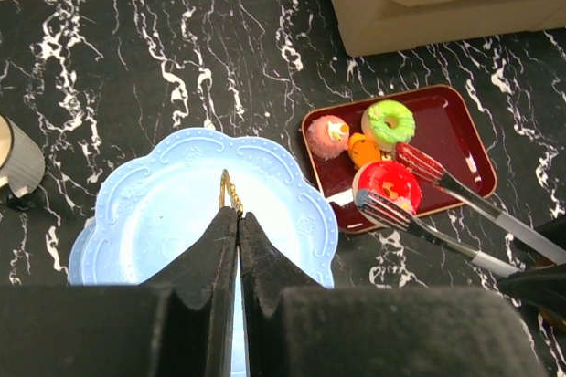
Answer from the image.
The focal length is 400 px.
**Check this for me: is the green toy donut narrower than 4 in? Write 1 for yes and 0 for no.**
1

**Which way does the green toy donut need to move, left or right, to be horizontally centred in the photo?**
left

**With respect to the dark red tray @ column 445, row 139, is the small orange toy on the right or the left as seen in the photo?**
left

